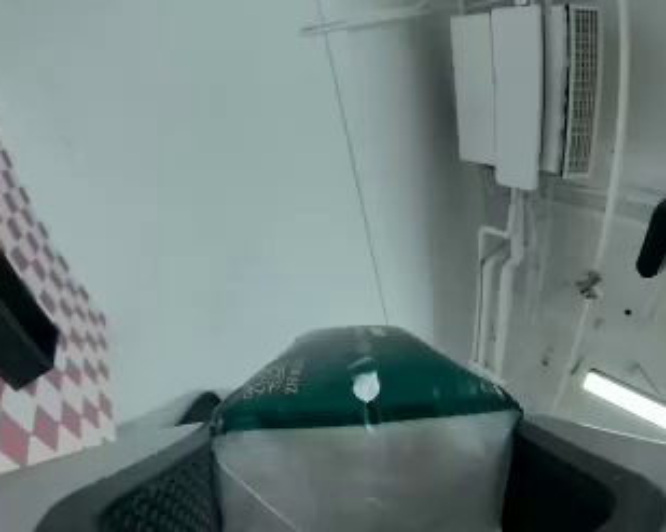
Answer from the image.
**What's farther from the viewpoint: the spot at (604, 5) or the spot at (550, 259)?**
the spot at (550, 259)

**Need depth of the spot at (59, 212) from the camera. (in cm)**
82.1 centimetres

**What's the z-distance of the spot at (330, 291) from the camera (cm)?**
153.3 centimetres

